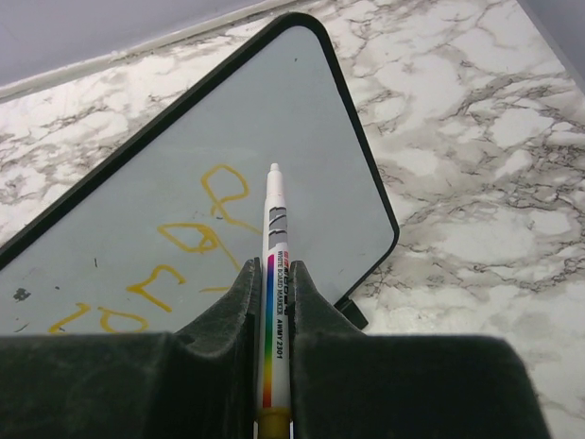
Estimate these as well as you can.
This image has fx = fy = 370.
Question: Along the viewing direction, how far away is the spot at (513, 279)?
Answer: 30.1 cm

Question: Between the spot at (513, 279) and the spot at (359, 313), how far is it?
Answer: 13.1 cm

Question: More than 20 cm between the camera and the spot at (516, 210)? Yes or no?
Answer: Yes

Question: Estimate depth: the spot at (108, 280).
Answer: 18.0 cm

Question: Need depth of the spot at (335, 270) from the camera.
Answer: 27.8 cm

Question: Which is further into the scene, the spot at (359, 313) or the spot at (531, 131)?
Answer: The spot at (531, 131)

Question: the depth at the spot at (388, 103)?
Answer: 40.0 cm

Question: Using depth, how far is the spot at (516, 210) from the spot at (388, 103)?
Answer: 16.9 cm

